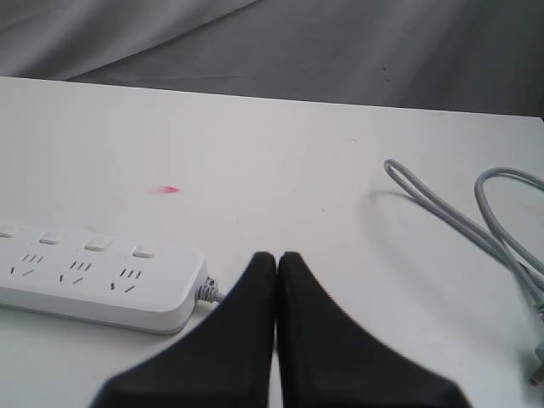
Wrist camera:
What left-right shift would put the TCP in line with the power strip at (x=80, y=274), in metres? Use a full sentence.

The left-right offset of the power strip at (x=80, y=274) with respect to the end effector is 0.145 metres left.

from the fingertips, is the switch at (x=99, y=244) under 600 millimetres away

yes

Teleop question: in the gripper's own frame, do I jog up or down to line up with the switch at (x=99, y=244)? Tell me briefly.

Go down.

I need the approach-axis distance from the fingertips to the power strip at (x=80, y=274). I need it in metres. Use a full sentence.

The forward offset of the power strip at (x=80, y=274) from the gripper's fingertips along the gripper's pointing direction is 0.179 metres.

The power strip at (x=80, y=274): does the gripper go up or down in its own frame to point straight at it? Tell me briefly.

It's down in the gripper's frame.

